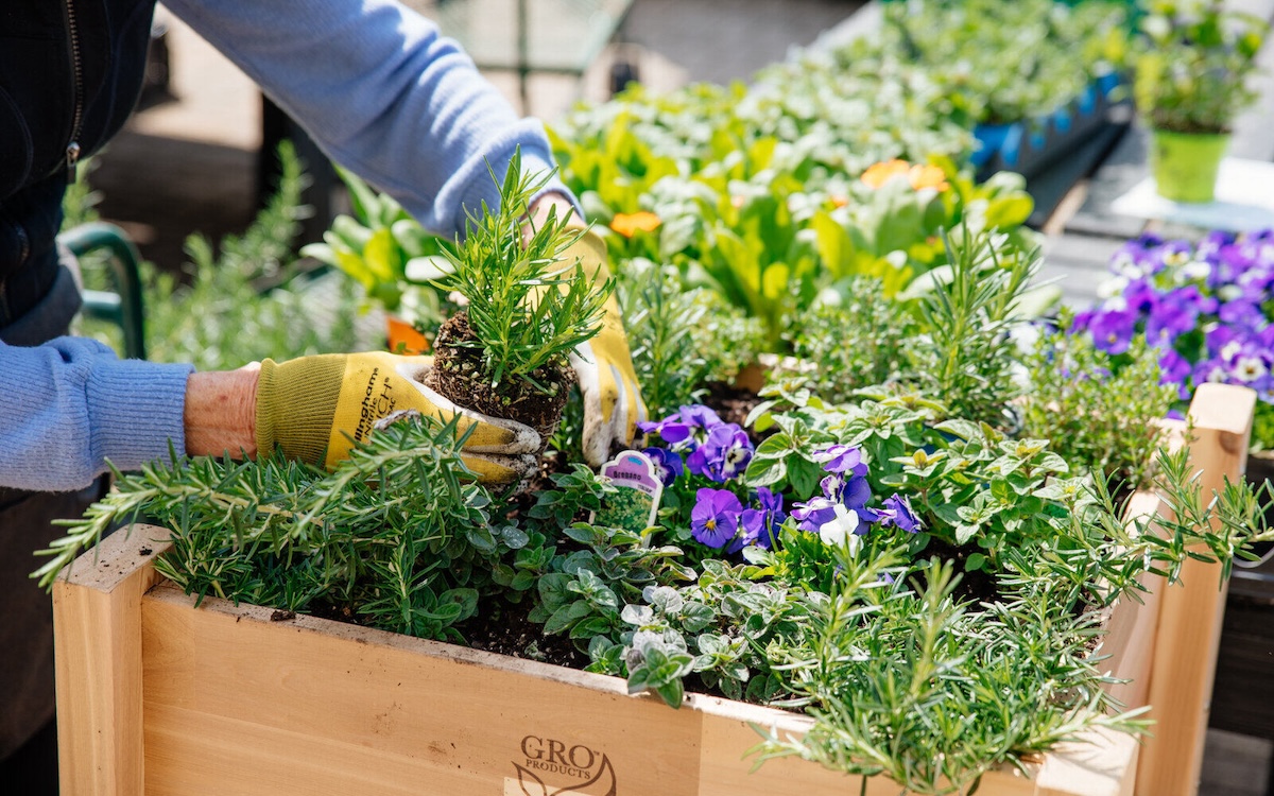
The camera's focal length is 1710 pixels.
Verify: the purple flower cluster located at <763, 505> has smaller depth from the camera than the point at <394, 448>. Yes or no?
No.
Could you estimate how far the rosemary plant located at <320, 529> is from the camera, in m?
1.205 m.
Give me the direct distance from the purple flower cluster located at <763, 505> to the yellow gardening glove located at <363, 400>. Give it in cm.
32.5 cm.
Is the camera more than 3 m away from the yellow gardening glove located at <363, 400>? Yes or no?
No.
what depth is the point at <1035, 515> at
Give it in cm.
127.4 cm.
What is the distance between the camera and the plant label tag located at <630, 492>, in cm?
133.1 cm.
